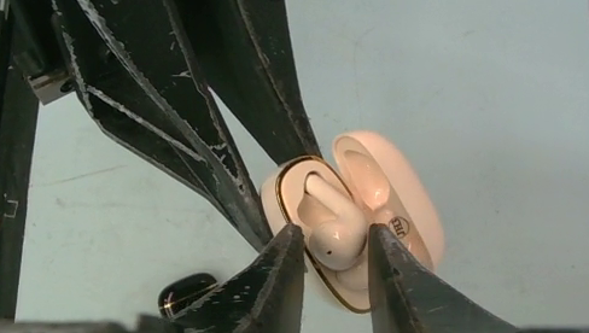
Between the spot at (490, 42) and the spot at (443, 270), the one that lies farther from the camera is the spot at (490, 42).
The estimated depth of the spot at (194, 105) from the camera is 15 centimetres.
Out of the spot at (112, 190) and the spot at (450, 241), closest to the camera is the spot at (112, 190).
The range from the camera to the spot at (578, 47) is 72 centimetres.
